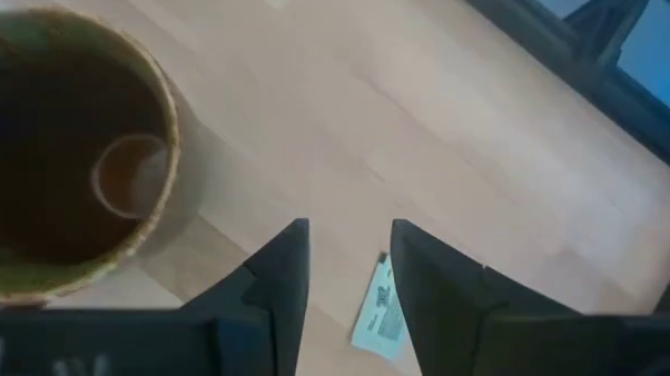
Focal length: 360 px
fingertips to the sachet at column 381, row 316, full move in tool frame pls
(Unit: m) Answer in JSON. Use signs: + is right and up and forward. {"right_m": 0.04, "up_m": -0.12, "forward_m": 0.09}
Fingertips to the mug at column 58, row 152: how far? (Unit: m) Answer in JSON. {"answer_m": 0.16}
